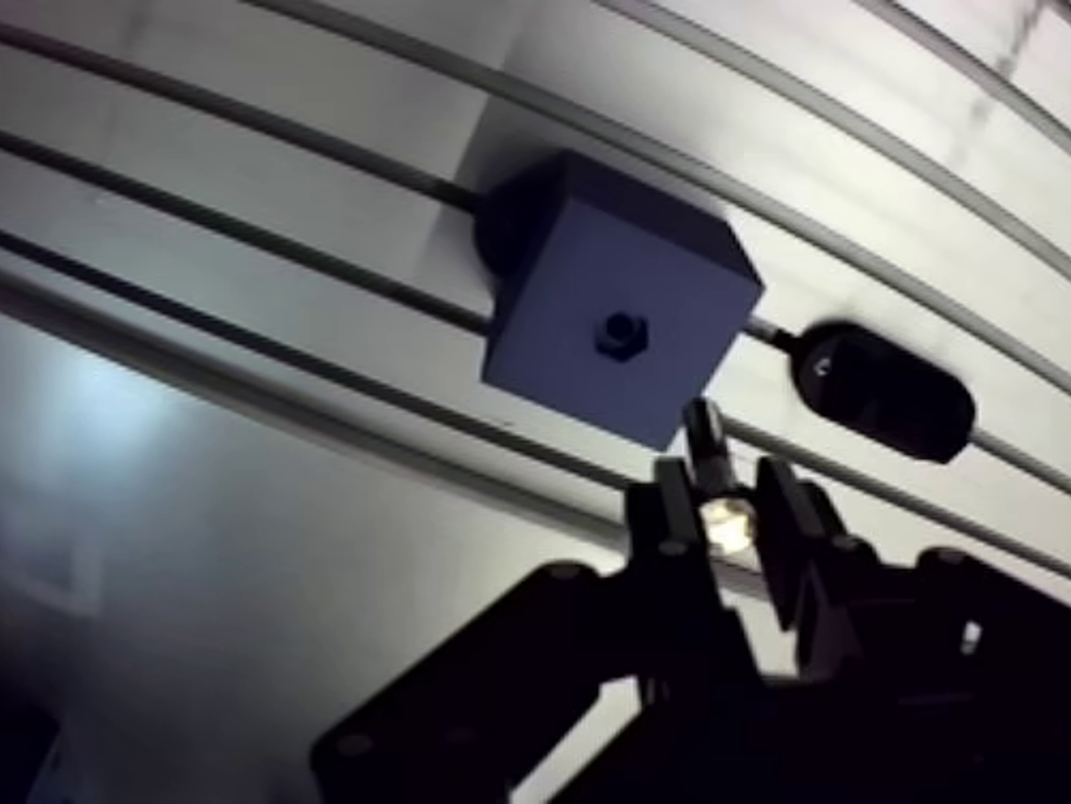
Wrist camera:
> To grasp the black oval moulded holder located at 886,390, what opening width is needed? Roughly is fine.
4 cm.
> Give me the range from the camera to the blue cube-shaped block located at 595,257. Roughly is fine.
27 cm.
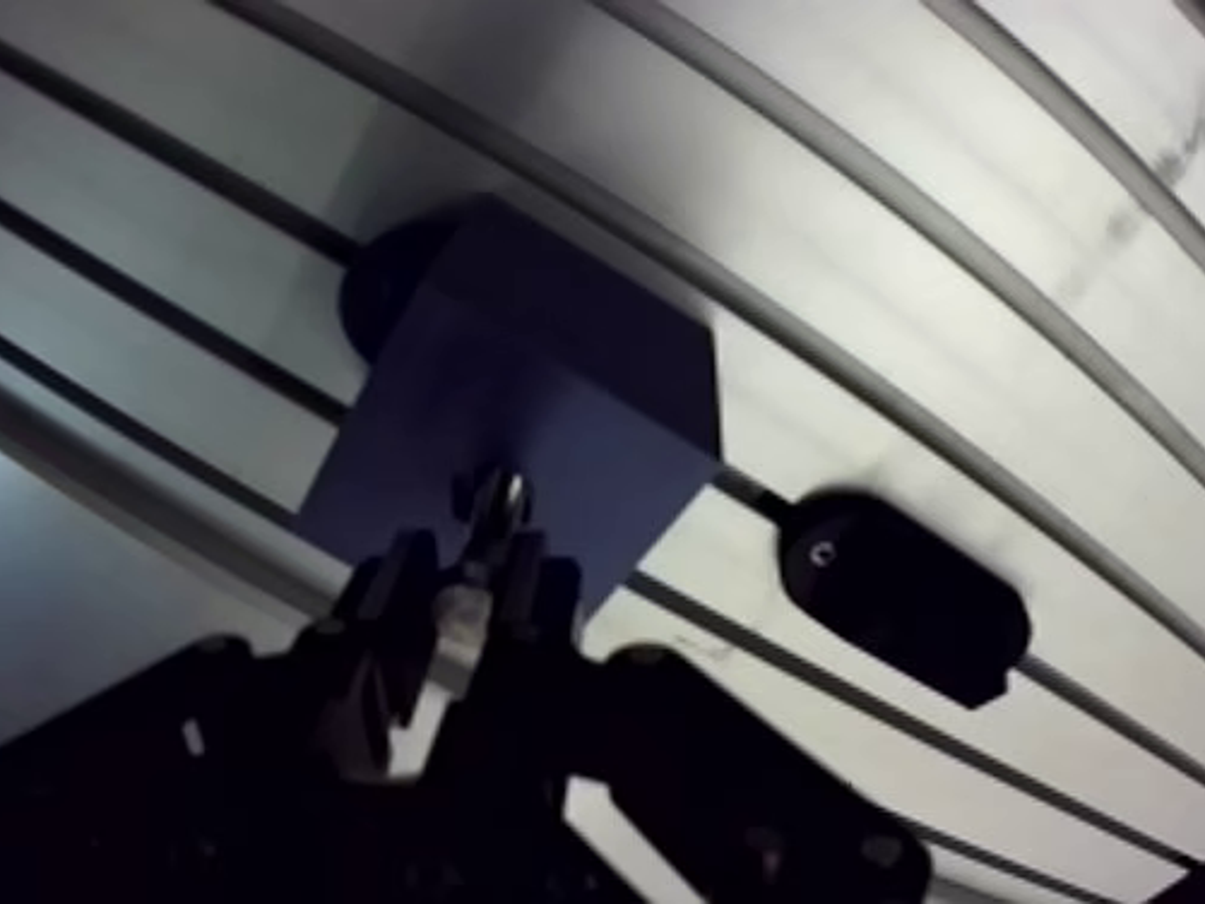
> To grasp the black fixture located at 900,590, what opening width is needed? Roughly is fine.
4 cm.
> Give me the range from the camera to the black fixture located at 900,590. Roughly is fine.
29 cm.
